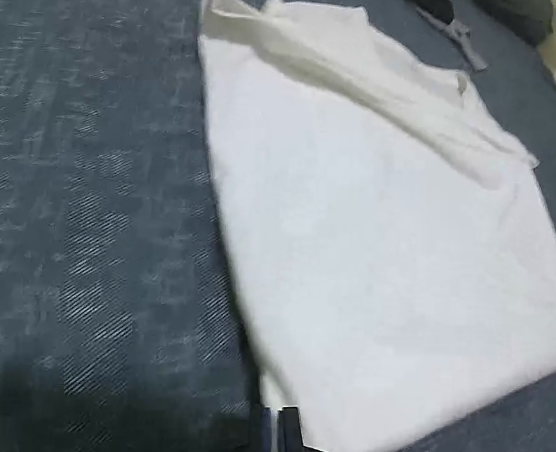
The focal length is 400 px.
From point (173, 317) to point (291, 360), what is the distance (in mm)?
48

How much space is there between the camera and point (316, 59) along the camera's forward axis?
24.1 cm

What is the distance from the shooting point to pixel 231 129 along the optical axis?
18.6cm

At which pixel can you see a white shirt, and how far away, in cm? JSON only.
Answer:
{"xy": [374, 233], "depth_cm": 20.8}

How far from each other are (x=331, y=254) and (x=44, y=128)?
139mm

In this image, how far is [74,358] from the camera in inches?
4.19

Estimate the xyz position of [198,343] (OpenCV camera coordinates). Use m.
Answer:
(-0.028, 0.040, 0.131)

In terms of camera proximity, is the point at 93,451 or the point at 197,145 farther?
the point at 197,145

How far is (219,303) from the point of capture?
0.14m

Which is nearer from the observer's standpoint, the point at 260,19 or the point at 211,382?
the point at 211,382

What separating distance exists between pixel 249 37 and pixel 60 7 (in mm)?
111

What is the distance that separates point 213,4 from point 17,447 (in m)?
0.23

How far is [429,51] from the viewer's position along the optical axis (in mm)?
440

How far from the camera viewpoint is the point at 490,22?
840 mm

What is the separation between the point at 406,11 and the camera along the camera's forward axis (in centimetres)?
47.9

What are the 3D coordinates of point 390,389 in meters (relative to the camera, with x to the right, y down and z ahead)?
(0.051, 0.071, 0.161)

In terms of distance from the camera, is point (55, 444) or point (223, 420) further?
point (223, 420)

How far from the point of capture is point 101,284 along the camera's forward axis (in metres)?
0.12
